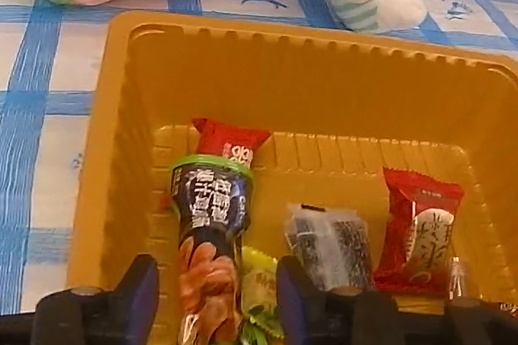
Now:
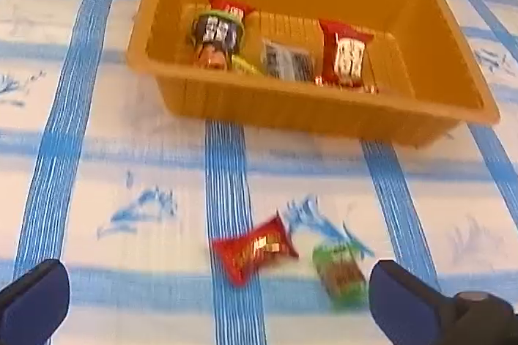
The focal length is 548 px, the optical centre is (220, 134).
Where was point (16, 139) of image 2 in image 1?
out of view
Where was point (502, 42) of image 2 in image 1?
out of view
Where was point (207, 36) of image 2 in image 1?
[198, 210]
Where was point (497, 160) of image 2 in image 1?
out of view
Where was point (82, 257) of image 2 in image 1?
out of view
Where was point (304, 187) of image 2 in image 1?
out of view
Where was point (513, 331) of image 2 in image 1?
on the gripper
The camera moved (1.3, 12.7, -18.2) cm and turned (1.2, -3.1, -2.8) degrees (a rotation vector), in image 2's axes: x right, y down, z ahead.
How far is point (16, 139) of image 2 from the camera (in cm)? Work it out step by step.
Match in image 1: out of view, so can't triangulate
Depth ≈ 37.1 cm
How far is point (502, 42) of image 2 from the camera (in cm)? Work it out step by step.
Match in image 1: out of view, so can't triangulate
Depth ≈ 58.9 cm
